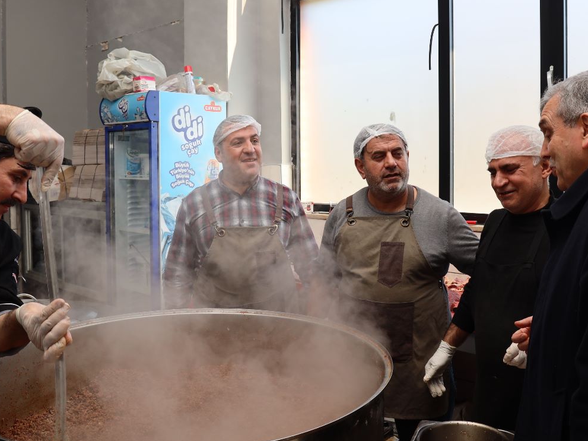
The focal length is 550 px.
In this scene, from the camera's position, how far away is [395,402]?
2.33 m

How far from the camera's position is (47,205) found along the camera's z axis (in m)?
3.22

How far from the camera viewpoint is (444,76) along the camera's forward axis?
390 cm

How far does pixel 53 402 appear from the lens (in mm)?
1853

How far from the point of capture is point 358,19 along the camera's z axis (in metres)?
4.40

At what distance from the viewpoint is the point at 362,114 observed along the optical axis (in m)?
4.43

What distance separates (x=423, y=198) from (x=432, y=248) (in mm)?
244

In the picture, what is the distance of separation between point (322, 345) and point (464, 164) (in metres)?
2.53

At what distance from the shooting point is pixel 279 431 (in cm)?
160

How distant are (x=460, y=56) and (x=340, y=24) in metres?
1.15

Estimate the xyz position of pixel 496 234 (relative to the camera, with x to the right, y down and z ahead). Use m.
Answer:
(0.78, 0.05, 2.10)

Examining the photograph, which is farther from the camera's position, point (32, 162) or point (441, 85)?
point (441, 85)

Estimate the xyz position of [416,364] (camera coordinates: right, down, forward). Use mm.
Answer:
(520, 606, 2336)

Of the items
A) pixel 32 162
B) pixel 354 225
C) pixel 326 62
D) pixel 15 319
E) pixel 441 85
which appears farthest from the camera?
pixel 326 62

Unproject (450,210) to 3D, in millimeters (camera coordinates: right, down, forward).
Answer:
(695, -46, 2420)

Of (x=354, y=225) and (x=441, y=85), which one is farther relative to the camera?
(x=441, y=85)

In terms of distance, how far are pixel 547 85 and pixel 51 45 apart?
5.26 m

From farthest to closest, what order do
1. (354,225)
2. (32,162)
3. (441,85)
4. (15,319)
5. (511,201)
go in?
1. (441,85)
2. (354,225)
3. (511,201)
4. (15,319)
5. (32,162)

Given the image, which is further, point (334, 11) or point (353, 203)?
point (334, 11)

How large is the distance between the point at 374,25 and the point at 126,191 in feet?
8.54

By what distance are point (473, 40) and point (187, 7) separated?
8.94 feet

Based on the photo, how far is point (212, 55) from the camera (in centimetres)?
488

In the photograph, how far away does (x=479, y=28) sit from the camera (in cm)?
374
